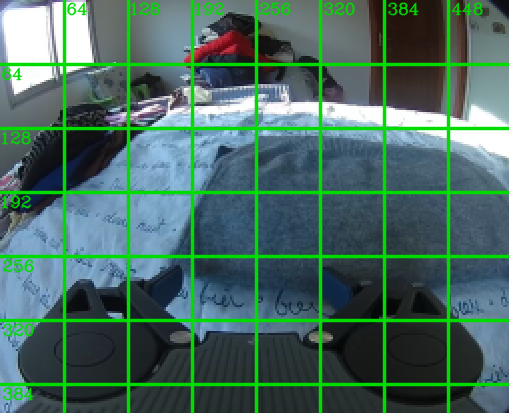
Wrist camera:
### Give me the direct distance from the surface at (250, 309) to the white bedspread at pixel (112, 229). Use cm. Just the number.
18.8

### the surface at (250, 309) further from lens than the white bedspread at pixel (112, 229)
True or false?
false

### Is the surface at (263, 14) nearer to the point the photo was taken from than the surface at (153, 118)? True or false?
false

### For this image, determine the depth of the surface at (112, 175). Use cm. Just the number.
33.8

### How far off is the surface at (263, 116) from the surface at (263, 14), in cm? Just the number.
204.7

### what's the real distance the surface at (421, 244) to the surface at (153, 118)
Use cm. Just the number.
70.7

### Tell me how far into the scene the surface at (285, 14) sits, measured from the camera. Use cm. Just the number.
165.0

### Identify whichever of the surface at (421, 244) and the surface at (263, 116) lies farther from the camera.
surface at (263, 116)

